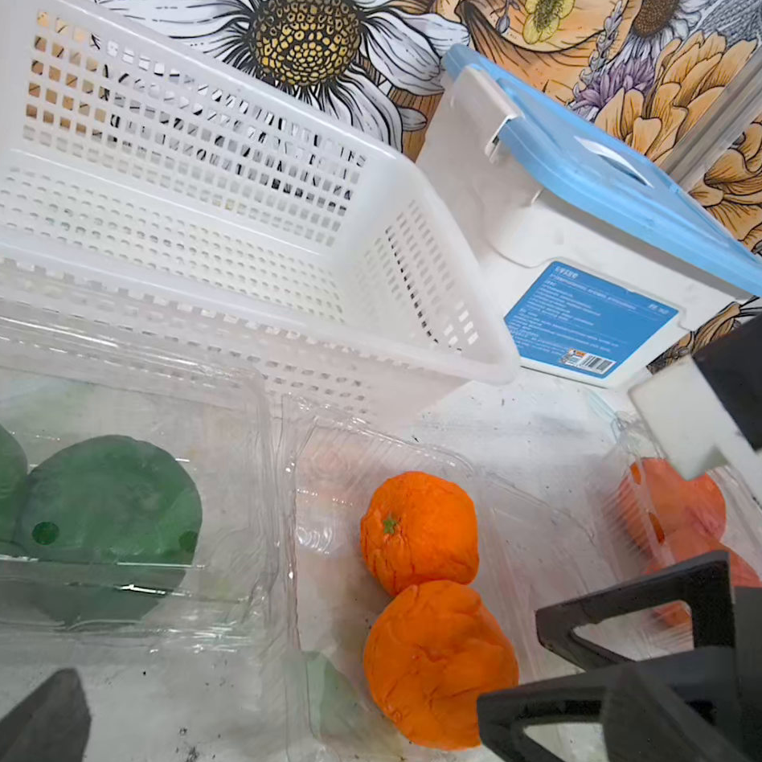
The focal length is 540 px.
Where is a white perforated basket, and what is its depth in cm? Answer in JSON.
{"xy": [19, 141], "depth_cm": 38.2}
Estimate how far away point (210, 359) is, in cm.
27.2
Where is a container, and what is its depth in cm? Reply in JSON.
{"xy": [608, 264], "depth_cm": 45.8}
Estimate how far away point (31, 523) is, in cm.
17.5
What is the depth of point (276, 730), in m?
0.229
